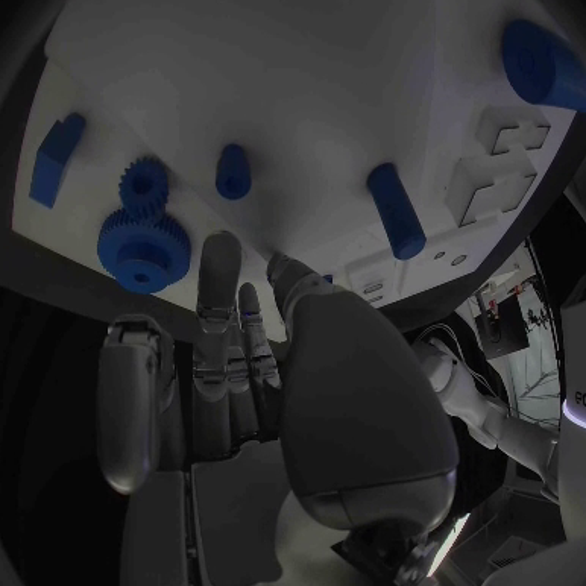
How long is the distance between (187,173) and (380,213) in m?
0.09

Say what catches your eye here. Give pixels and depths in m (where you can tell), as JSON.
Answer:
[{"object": "longer blue pin", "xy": [396, 210], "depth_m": 0.082}, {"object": "larger blue gear", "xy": [141, 248], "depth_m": 0.097}, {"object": "blue block", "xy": [56, 160]}, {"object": "smaller gear", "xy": [141, 185], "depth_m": 0.078}, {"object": "short blue peg", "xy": [233, 172], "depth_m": 0.066}]

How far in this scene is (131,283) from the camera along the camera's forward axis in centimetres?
10.8

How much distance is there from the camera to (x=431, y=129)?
0.09 m

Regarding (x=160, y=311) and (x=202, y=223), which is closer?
(x=202, y=223)

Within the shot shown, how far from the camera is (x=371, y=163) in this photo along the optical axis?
0.287 feet

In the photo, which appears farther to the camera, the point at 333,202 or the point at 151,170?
the point at 333,202

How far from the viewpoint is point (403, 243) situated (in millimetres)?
79

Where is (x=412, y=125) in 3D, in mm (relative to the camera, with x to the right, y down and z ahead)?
(52, -62, 71)

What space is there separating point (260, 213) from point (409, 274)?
7.66 inches

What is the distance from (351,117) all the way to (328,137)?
1.1 cm

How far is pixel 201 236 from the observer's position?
0.410 feet

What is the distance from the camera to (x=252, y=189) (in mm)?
90

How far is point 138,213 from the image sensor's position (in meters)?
0.08

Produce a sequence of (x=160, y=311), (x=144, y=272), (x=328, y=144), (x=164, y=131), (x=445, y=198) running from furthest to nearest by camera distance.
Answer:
(x=160, y=311) > (x=445, y=198) > (x=144, y=272) > (x=328, y=144) > (x=164, y=131)

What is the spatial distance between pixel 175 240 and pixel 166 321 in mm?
148

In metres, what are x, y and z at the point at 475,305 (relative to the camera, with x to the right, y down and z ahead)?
(1.601, 0.050, 1.352)

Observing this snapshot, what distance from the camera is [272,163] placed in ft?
0.27
